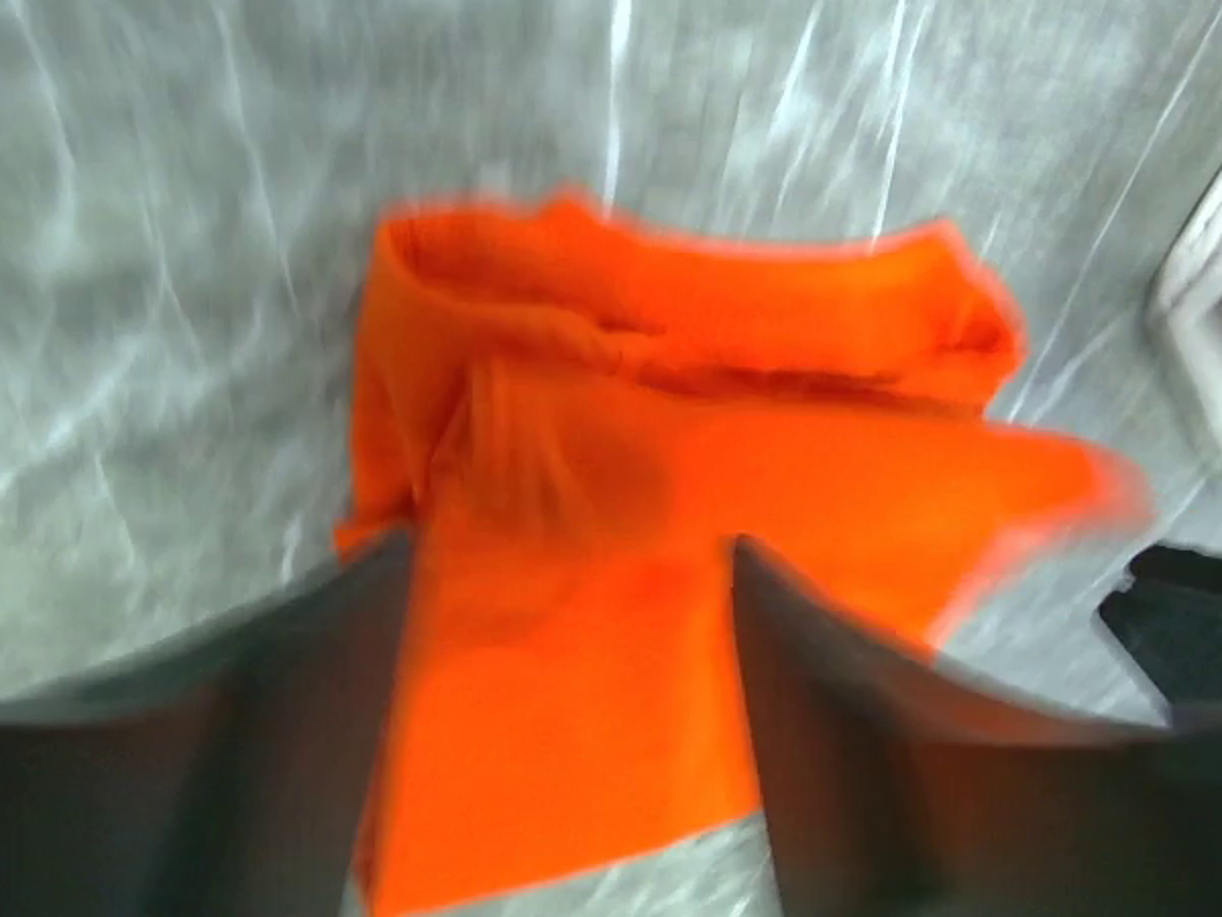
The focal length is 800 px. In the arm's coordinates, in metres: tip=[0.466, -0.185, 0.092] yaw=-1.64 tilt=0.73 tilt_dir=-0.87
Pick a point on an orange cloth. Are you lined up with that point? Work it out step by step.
Orange cloth: pixel (595, 398)
Going straight down, the gripper lands at: (475, 470)
Gap right in the image ≈ 0.033 m
Gap up in the image ≈ 0.010 m
Image right, in the arm's axes = (cos(yaw), sin(yaw)) = (cos(-1.64), sin(-1.64)) = (-0.069, -0.998)
Image up, in the arm's axes = (-sin(yaw), cos(yaw)) = (0.998, -0.069)
Move = gap right × image right + gap up × image up = 0.033 × (-0.069, -0.998) + 0.010 × (0.998, -0.069) = (0.008, -0.034) m
Goal = tip + move = (0.466, -0.185) + (0.008, -0.034) = (0.474, -0.219) m
Length of the move = √(0.008² + (-0.034)²) = 0.035 m
Lined up (within 0.02 m)? 0.035 ≥ 0.02, so no
